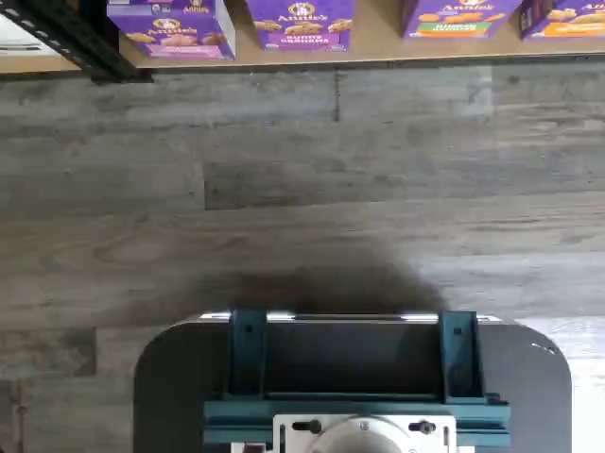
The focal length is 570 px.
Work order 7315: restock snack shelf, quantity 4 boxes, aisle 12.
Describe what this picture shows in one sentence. A downward view of a grey wood-look floor, with purple Annie's boxes on a tan shelf along the top and a dark rounded platform carrying teal and silver hardware at the bottom.
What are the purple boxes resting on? A tan shelf
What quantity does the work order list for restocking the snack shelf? 4 boxes
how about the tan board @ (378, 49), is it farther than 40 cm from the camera Yep
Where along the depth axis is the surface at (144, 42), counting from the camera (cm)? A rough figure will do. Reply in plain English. From the viewpoint of this photo, the surface at (144, 42) is 83 cm away.
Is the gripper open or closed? Can't tell; no fingers are clearly visible
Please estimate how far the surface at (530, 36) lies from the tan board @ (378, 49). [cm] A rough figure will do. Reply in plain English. Going straight from the surface at (530, 36) to the tan board @ (378, 49) covers 23 cm.
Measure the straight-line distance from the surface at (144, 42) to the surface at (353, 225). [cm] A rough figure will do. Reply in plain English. As the crow flies, the surface at (144, 42) to the surface at (353, 225) is 44 cm.
